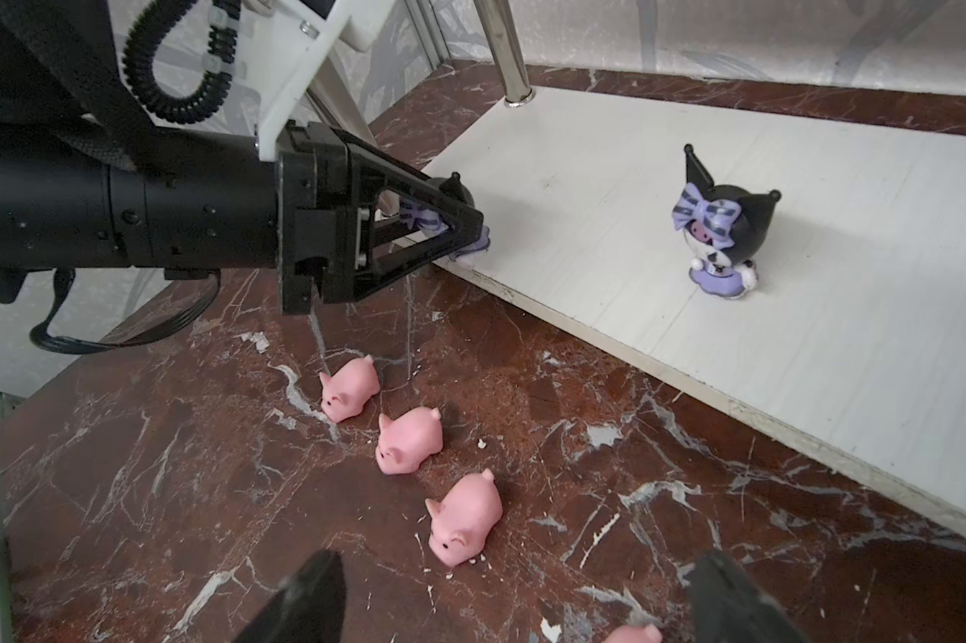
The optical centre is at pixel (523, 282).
Taking the point where the gripper's fingers meet when closed as the origin, give the x, y, z location of the pig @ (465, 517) in centimeters along the camera axes, x right, y down, z forward.
Answer: -2.4, 6.2, 16.8
To reach the black-and-lilac horned figurine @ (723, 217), what x, y, z offset in centimeters should be added to the fingertip position? Axes are the camera's: x right, y down, z forward.
Answer: 9.5, -8.2, 11.9
